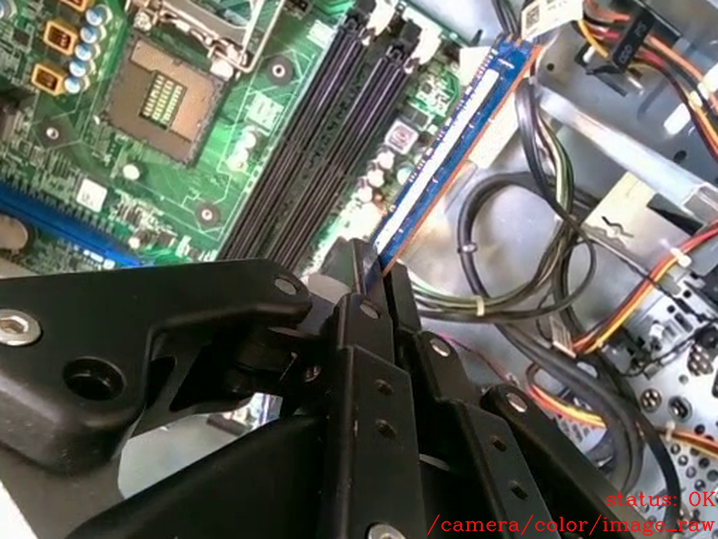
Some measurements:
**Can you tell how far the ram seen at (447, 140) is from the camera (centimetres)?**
15.0 centimetres.

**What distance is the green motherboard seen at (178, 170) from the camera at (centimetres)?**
25.7 centimetres.

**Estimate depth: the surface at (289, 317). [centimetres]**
11.0 centimetres.

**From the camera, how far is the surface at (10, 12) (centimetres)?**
22.5 centimetres.

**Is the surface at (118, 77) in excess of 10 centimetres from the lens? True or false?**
True.

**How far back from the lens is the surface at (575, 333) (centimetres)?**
26.1 centimetres.

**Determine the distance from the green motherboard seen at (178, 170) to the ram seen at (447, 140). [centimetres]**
15.2 centimetres.

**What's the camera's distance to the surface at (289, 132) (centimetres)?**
24.4 centimetres.

